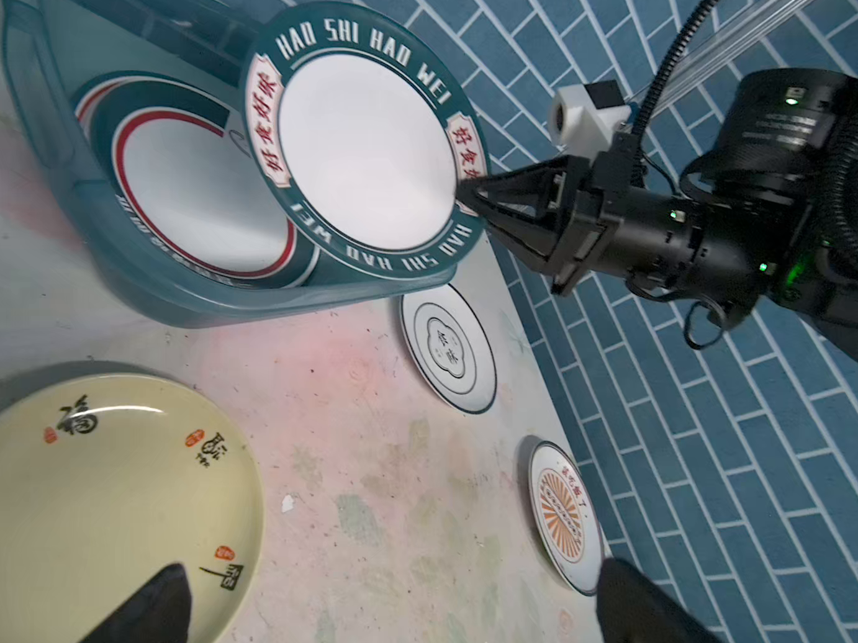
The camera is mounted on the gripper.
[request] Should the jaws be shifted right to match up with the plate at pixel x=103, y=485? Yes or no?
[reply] No.
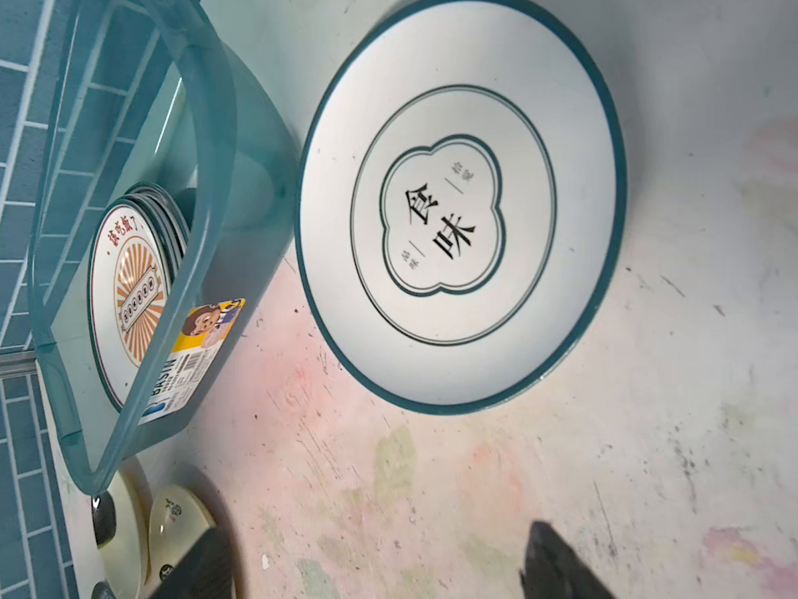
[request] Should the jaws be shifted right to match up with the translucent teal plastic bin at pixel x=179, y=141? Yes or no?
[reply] No.
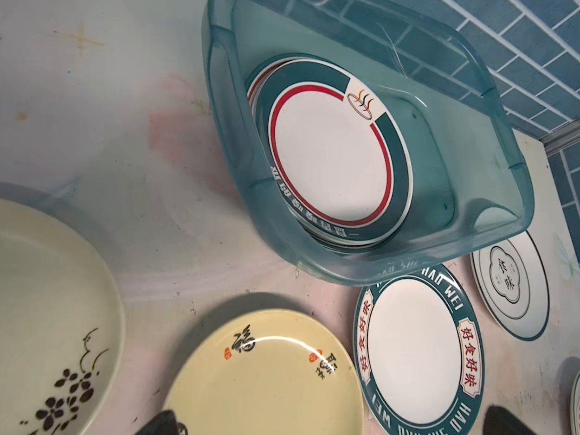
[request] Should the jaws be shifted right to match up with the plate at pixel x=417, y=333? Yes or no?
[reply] Yes.
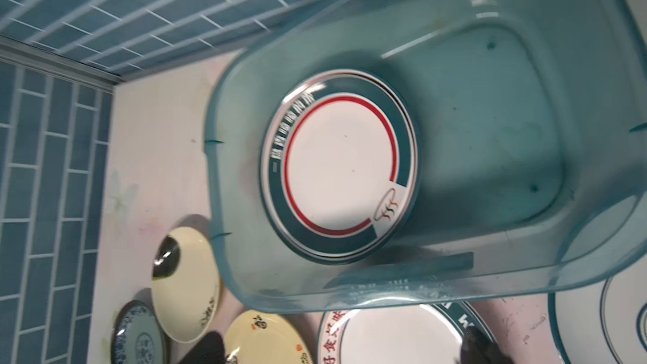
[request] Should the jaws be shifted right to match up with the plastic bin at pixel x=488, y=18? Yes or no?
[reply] Yes.
